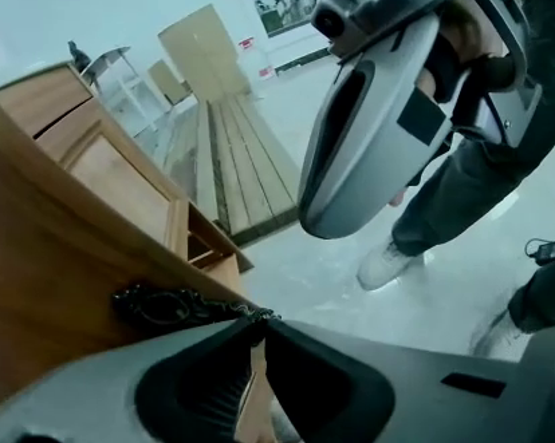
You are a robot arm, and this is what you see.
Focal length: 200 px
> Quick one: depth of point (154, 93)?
It's about 156.3 centimeters away.
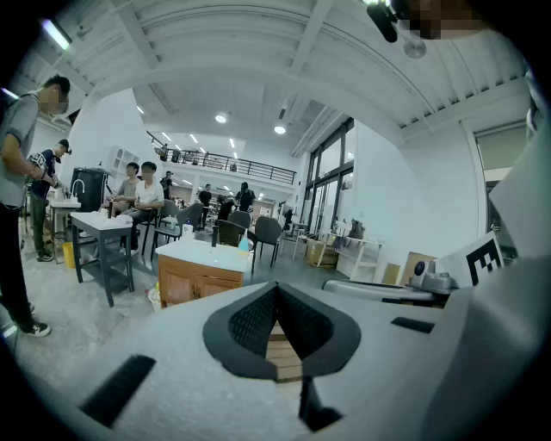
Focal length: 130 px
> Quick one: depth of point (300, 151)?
It's about 600.7 centimeters away.
